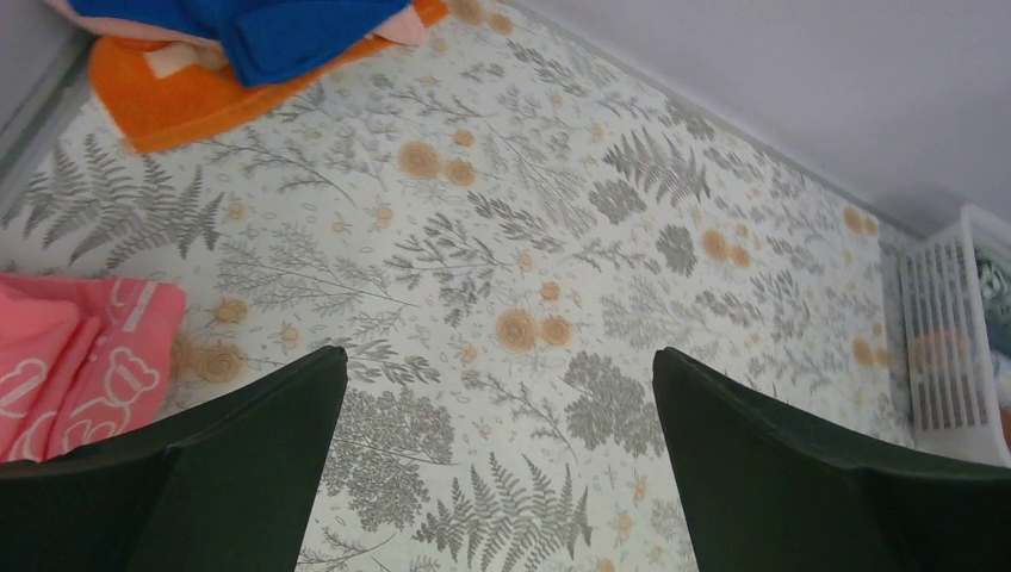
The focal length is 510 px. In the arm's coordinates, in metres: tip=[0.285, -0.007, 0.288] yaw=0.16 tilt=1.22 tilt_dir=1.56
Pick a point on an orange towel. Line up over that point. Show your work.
Orange towel: pixel (179, 101)
Where the gripper would land: (355, 420)
Error right in the picture ≈ -0.155 m
Error up in the picture ≈ 0.233 m
Picture right, in the arm's axes = (cos(yaw), sin(yaw)) = (cos(0.16), sin(0.16)) = (0.987, 0.159)
Picture up, in the arm's axes = (-sin(yaw), cos(yaw)) = (-0.159, 0.987)
Move = error right × picture right + error up × picture up = -0.155 × (0.987, 0.159) + 0.233 × (-0.159, 0.987) = (-0.190, 0.205) m
New position = tip + move = (0.285, -0.007) + (-0.190, 0.205) = (0.095, 0.198) m
Distance to move = √((-0.190)² + 0.205²) = 0.280 m
Already lined up (within 0.02 m)? 0.280 ≥ 0.02, so no
